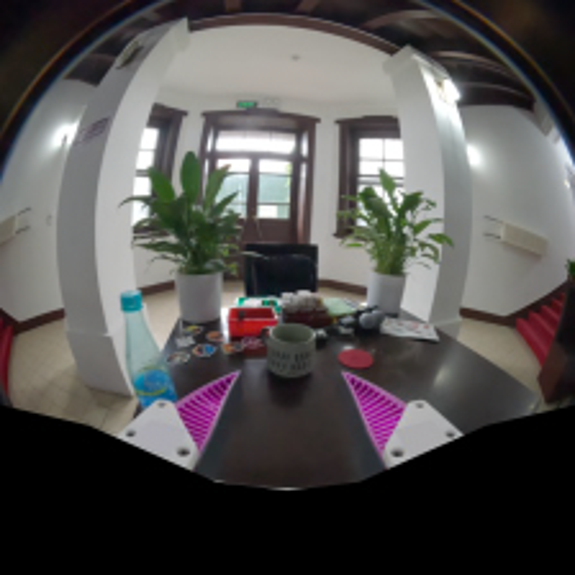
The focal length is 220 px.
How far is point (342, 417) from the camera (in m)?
0.332
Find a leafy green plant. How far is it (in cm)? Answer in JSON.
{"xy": [404, 247], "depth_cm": 74.7}
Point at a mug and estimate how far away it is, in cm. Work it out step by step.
Location: (291, 345)
Edges: (268, 350), (314, 350)
Apparent size = 314 - 268 = 46 px
Physical size ≈ 9.2 cm
Depth = focal length * physical size / apparent size = 220 * 9.2 / 46 = 44.0 cm
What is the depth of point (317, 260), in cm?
132.1
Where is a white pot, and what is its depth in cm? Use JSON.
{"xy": [201, 296], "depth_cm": 65.3}
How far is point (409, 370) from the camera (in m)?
0.454
